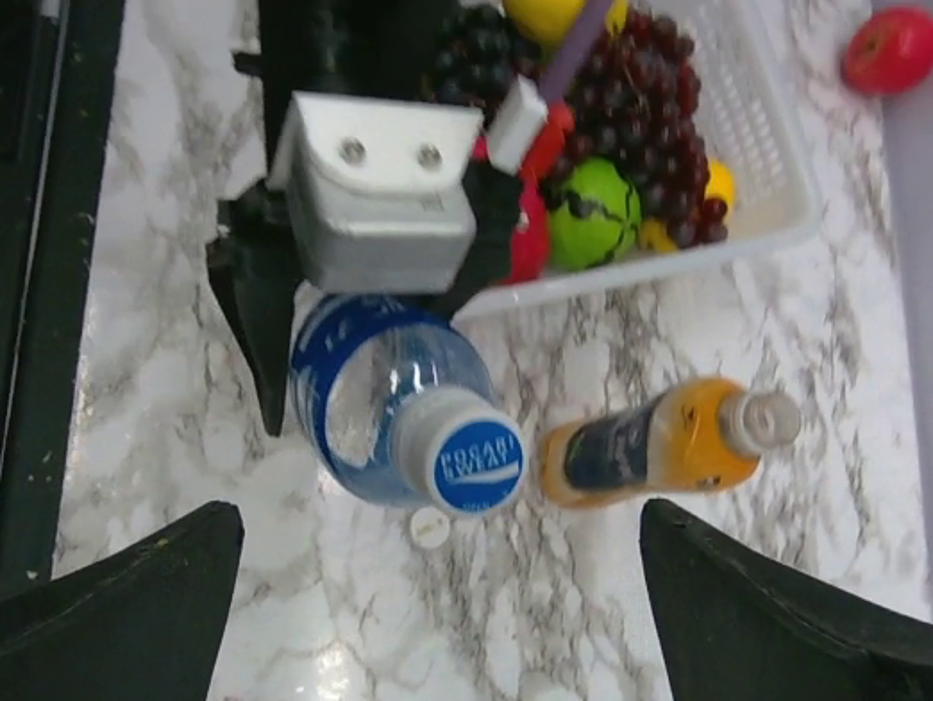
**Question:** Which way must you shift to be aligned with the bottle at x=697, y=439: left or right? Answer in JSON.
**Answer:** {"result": "right"}

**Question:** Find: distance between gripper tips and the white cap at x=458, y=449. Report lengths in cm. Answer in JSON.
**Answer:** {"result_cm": 2.8}

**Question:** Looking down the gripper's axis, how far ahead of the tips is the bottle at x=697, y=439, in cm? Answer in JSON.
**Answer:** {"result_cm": 14.2}

